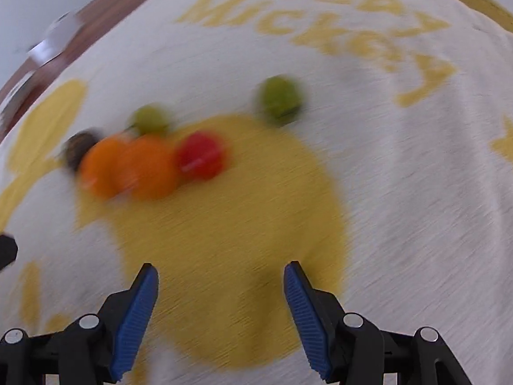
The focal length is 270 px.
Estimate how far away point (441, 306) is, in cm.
9.1
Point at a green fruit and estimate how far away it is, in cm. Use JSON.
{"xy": [281, 100], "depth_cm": 14.4}
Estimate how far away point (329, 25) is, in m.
0.187
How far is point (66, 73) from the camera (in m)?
0.325
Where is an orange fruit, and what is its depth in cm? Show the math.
Pixel: (146, 170)
Endpoints: (137, 138), (151, 199)
Span in pixels = √((151 − 137)² + (199 − 138)²) = 63 px
Real span ≈ 3.6 cm
Depth = focal length × real span / span in pixels = 270 × 3.6 / 63 = 15.4 cm
